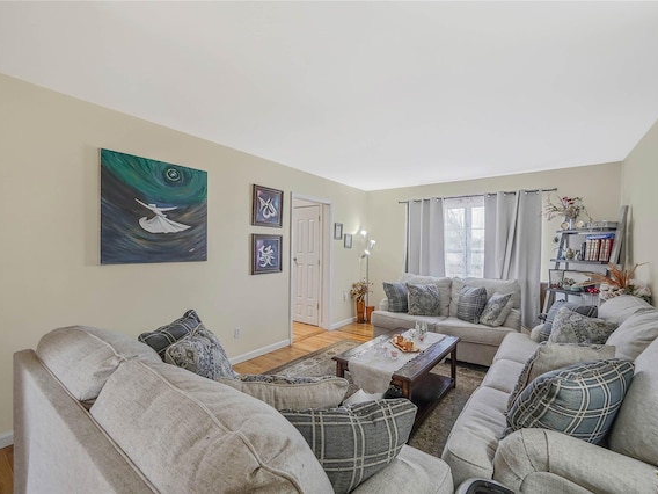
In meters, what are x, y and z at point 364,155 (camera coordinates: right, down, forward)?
(0.40, -1.03, 3.51)

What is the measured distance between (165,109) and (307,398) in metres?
2.38

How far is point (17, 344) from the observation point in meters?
1.98

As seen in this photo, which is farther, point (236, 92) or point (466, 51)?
point (236, 92)

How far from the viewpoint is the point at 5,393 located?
1955 millimetres

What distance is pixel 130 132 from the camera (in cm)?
249

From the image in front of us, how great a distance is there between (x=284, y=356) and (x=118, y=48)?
3.14 meters

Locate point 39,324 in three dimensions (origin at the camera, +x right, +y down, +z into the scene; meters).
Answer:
(-1.94, 0.52, 2.07)

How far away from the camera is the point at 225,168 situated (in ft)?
10.6

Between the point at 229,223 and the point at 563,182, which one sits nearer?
the point at 229,223

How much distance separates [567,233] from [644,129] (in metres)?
1.37

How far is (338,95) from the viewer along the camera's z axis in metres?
2.12

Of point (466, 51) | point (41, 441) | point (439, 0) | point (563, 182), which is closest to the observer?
point (41, 441)

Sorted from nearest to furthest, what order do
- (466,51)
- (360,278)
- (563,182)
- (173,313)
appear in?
(466,51), (173,313), (563,182), (360,278)

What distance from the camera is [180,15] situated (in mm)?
1405

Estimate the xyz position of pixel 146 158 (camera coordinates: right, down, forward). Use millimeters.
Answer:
(-1526, -742, 2581)

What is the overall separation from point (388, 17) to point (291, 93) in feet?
2.83

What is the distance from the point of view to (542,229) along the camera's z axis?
13.7ft

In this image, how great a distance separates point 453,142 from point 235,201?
2.31 m

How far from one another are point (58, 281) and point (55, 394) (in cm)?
157

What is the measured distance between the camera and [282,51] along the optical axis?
1.65 metres

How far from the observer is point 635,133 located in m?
2.78

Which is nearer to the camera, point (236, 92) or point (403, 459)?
point (403, 459)
